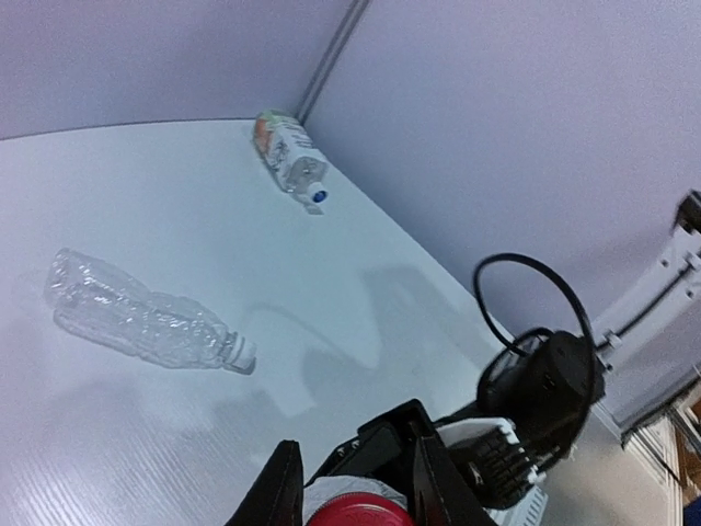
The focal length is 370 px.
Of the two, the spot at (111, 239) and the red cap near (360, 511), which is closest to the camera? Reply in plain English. Between the spot at (111, 239) and the red cap near (360, 511), the one closer to the camera is the red cap near (360, 511).
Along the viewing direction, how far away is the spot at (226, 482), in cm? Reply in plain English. The spot at (226, 482) has a depth from the camera of 26.9 centimetres.
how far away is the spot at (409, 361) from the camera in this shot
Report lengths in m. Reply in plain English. The spot at (409, 361) lies at roughly 0.472 metres from the camera.
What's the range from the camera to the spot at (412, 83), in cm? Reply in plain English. The distance from the camera to the spot at (412, 83) is 66.6 centimetres.
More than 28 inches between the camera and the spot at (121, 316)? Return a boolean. False
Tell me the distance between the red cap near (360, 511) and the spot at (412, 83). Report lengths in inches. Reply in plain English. The distance separating the red cap near (360, 511) and the spot at (412, 83) is roughly 28.3 inches.
